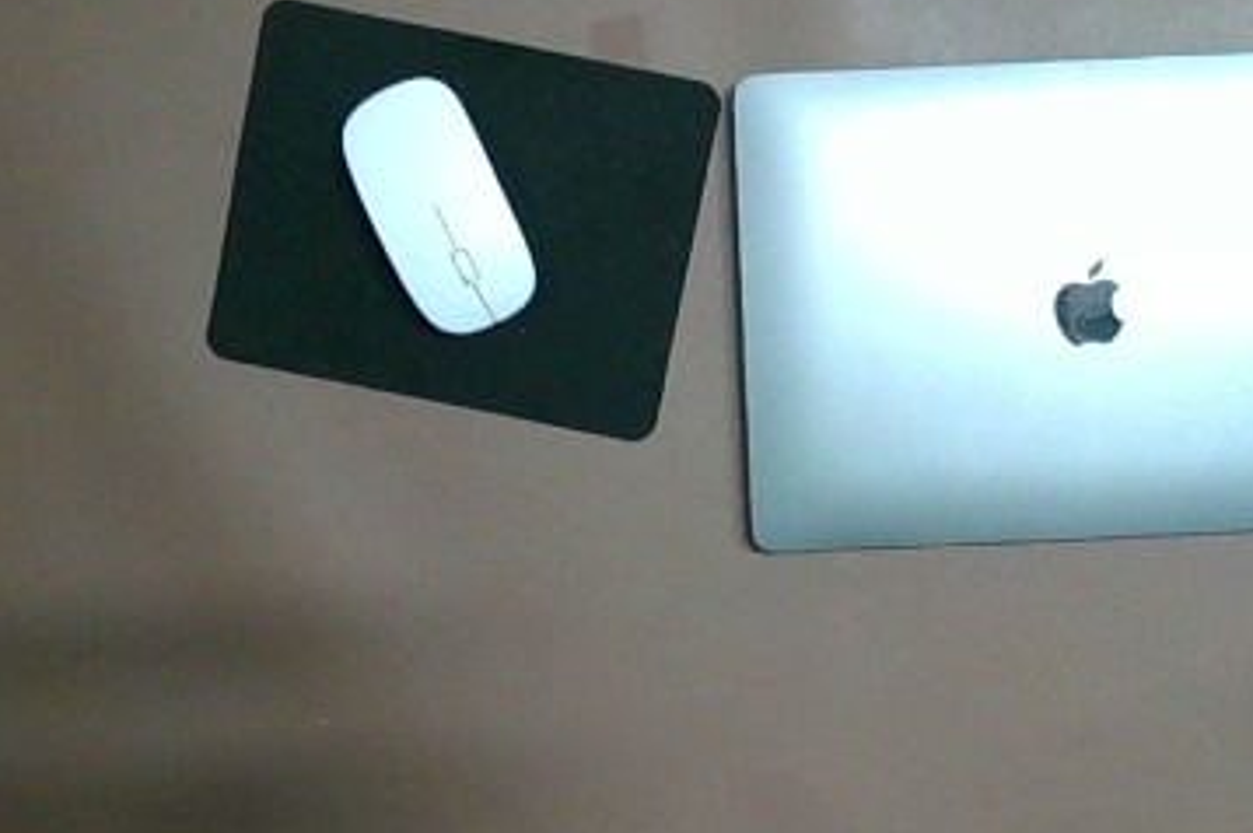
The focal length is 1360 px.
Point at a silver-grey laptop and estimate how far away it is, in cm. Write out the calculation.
Location: (1065, 299)
Edge pixels: (1076, 64), (1097, 536)
Apparent size = √((1097 - 1076)² + (536 - 64)²) = 472 px
Real size ≈ 20.8 cm
Distance from the camera = focal length · real size / apparent size = 1360 · 20.8 / 472 = 59.9 cm
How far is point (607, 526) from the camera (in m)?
0.620
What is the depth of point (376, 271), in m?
0.609
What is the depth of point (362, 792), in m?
0.635
